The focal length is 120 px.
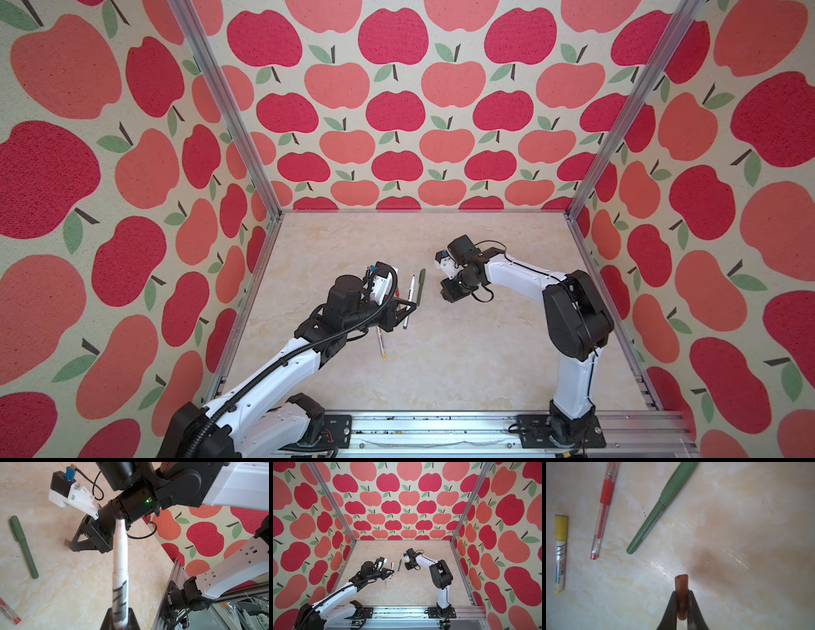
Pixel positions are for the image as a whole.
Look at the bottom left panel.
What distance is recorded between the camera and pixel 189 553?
28.54 inches

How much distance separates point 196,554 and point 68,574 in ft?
2.21

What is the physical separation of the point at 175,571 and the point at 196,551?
0.17 metres

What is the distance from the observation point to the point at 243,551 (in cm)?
31.4

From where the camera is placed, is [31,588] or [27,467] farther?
[27,467]

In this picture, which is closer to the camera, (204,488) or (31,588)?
(204,488)

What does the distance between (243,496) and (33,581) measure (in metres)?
0.36

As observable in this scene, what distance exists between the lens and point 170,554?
30.39 inches

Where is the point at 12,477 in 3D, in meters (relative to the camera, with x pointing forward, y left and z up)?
(0.263, 0.316, 0.166)

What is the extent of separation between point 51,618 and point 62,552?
5.27 inches

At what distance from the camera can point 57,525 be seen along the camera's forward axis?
294 mm

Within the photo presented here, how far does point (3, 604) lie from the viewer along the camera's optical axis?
0.530ft

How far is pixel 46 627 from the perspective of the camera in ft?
0.62

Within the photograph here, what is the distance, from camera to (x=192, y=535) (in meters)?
0.68

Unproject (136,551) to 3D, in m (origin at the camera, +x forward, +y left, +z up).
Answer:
(0.502, -0.007, -0.021)

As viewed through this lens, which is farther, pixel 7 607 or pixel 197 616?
pixel 197 616

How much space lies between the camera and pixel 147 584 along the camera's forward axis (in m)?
0.45
